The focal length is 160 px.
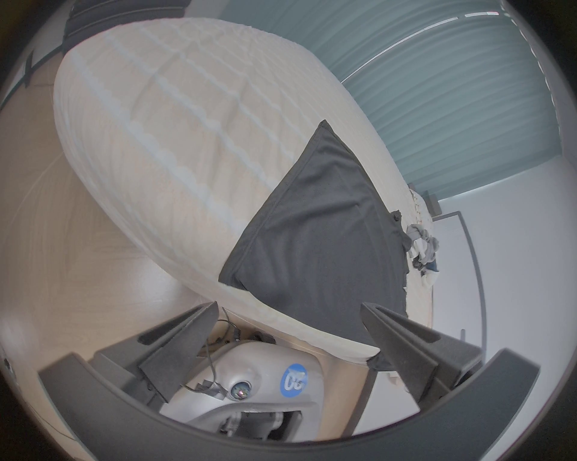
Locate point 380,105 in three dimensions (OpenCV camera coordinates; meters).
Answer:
(0.845, -1.144, 1.042)

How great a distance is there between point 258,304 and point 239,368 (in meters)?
0.217

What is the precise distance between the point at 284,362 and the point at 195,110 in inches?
20.37

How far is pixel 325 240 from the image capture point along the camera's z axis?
0.237 meters

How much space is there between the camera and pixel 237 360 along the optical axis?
26.7 centimetres

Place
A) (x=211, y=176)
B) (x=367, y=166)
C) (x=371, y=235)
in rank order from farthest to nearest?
(x=367, y=166), (x=371, y=235), (x=211, y=176)

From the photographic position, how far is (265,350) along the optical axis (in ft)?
1.023

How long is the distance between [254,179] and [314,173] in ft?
0.388

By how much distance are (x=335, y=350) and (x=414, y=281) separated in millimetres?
616

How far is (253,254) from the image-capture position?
0.551 ft

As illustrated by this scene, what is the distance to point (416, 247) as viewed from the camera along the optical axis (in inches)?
23.86

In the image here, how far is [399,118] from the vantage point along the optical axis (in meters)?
1.048

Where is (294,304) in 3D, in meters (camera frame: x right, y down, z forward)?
(0.007, 0.095, 0.189)

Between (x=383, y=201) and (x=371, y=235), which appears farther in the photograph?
(x=383, y=201)

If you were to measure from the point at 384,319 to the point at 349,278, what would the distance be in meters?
0.202

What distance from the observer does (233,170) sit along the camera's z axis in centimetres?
16.9

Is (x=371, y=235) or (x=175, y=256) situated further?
(x=371, y=235)

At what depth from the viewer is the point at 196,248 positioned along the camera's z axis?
145 millimetres

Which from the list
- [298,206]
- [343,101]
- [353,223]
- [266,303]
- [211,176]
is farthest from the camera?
[343,101]

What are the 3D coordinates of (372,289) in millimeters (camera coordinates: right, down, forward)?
(182, 128, 302)

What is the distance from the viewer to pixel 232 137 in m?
0.177

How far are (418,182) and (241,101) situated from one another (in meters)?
1.992

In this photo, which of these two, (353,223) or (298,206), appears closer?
(298,206)
